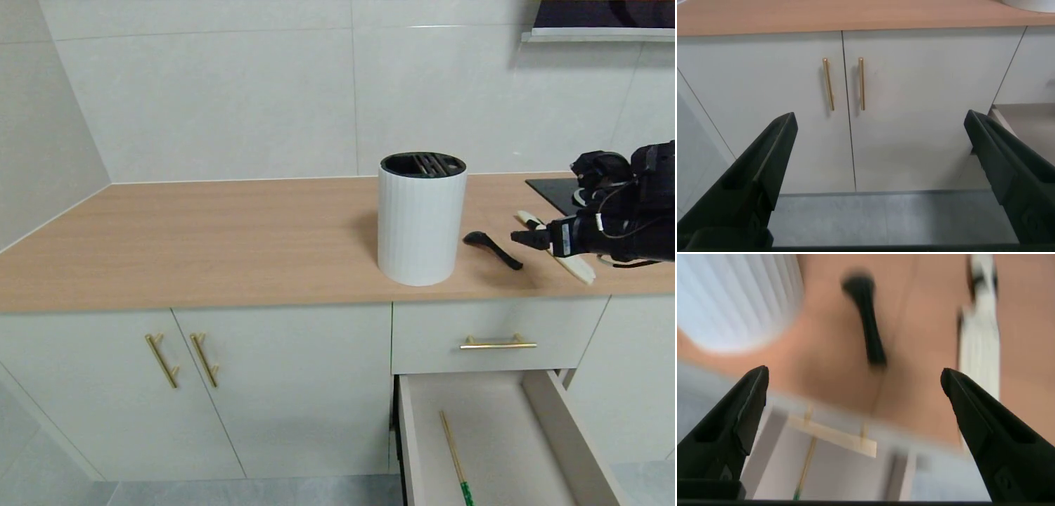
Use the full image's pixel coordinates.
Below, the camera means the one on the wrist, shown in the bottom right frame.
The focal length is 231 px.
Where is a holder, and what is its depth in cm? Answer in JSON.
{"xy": [736, 296], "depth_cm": 21.5}
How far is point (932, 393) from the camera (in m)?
0.28
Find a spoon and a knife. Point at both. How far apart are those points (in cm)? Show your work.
Spoon: pixel (865, 317), depth ≈ 31.0 cm
Knife: pixel (980, 331), depth ≈ 32.1 cm
Gap across the image ≈ 16.4 cm
Depth gap = 32.1 − 31.0 = 1.1 cm
Straight-line distance = √(gap across the image² + depth gap²) = √(16.4² + 1.1²) = 16.4 cm
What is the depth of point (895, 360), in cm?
30.4
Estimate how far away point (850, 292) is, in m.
0.34
